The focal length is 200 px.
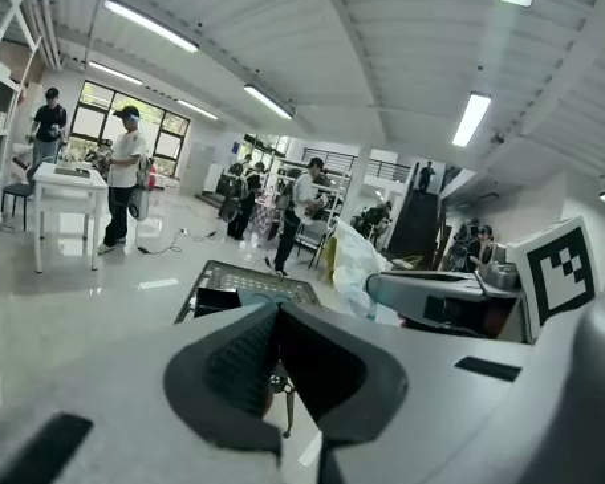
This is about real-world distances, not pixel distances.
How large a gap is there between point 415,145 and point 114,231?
5.23 m

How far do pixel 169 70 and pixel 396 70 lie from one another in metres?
4.21

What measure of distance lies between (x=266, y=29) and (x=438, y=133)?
123.77 inches

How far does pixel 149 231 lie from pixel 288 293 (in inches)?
99.43

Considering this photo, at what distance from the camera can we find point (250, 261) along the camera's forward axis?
111.88 inches

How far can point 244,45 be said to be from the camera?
1.79m

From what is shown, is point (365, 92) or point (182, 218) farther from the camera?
point (182, 218)

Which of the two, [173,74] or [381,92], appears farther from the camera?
[173,74]

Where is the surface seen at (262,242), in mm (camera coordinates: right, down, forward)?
(-782, 10, 3856)

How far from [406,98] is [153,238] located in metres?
4.05

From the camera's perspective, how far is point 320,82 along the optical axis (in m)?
2.45

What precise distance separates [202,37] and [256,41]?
2.643 feet

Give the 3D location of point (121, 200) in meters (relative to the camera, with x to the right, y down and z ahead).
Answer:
(-1.941, -0.369, 1.620)

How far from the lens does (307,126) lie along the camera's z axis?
4144mm

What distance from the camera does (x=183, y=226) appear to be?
123.67 inches

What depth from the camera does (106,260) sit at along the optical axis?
145.1 cm

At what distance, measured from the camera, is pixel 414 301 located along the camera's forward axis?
0.511 feet

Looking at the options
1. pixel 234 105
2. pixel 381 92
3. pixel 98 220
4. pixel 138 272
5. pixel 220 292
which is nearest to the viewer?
pixel 220 292

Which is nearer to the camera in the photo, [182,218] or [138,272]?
[138,272]

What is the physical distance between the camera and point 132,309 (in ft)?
3.90

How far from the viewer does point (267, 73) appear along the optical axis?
2.44 meters

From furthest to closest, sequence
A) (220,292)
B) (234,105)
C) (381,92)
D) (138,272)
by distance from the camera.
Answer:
(234,105) → (381,92) → (138,272) → (220,292)

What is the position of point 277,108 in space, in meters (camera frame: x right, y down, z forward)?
(-0.382, -2.296, 2.934)
